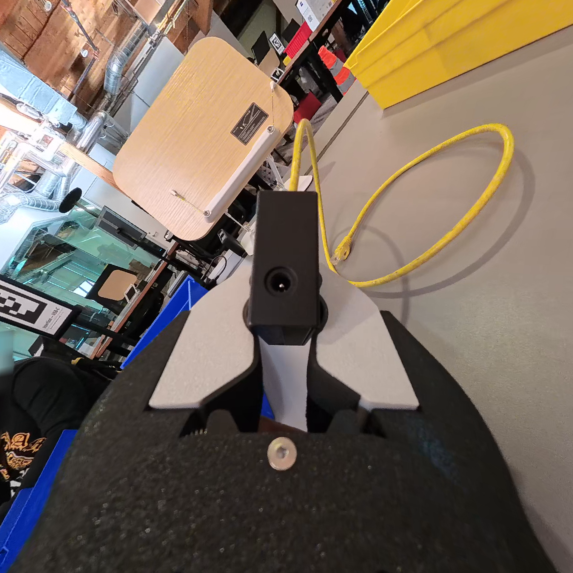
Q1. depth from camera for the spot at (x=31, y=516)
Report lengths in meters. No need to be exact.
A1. 0.47 meters

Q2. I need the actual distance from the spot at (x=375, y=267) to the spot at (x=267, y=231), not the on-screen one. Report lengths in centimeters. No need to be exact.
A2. 19 centimeters

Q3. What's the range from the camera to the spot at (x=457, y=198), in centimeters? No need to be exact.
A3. 22 centimeters

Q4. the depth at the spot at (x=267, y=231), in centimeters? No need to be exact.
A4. 9 centimeters

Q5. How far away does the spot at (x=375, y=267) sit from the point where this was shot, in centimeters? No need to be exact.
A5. 25 centimeters

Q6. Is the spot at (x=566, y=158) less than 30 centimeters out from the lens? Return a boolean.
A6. true

